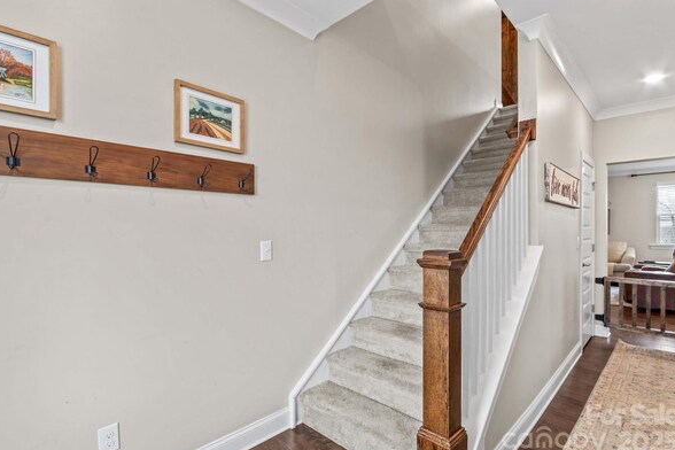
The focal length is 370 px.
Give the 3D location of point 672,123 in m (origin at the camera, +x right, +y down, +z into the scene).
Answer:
(3.50, -1.06, 3.91)

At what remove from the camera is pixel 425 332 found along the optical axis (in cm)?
155

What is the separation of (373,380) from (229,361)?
821mm

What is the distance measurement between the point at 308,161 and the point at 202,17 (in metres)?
0.93

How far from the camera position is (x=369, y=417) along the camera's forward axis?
198 centimetres

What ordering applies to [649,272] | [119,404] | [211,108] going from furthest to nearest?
1. [649,272]
2. [211,108]
3. [119,404]

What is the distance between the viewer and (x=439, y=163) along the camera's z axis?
3714mm

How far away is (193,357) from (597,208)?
15.6 feet

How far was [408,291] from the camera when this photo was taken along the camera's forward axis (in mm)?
2853

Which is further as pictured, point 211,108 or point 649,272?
point 649,272

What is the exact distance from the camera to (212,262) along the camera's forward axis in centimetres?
188

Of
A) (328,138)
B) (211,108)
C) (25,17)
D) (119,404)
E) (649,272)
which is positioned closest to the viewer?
(25,17)

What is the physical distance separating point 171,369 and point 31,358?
55cm

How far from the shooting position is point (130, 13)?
159 cm

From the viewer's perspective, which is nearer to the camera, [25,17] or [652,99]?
[25,17]

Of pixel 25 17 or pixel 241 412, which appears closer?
pixel 25 17

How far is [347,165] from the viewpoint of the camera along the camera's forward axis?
263cm

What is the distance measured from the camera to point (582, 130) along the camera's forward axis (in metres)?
3.87

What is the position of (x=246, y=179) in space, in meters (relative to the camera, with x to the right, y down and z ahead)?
(-0.49, -0.24, 2.00)

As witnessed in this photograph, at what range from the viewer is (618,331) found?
4373mm

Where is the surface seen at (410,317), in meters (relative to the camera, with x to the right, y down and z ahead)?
(0.50, 0.63, 2.55)

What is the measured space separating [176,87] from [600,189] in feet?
15.7

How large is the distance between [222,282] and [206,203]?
16.3 inches
